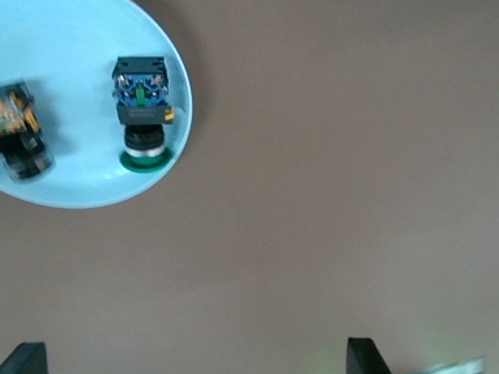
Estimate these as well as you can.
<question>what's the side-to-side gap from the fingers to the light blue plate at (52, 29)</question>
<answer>From here, 11.1 centimeters left.</answer>
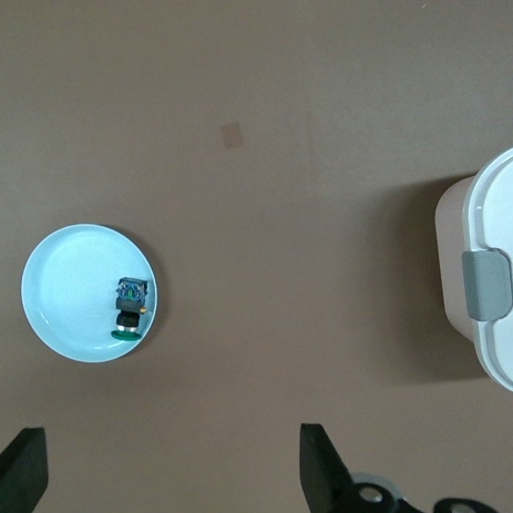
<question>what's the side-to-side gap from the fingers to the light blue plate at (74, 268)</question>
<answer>From here, 16.3 centimeters left.</answer>
